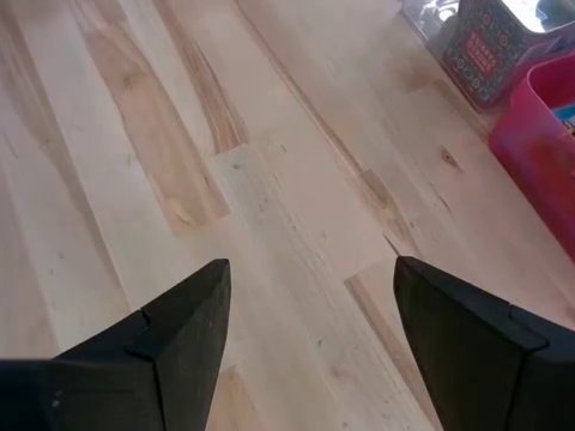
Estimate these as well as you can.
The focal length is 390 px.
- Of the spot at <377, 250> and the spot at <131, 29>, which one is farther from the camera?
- The spot at <131, 29> is further.
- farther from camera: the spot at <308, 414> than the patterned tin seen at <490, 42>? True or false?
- false
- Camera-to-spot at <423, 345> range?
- Roughly 10.1cm.
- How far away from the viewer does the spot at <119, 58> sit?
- Approximately 33.6cm.
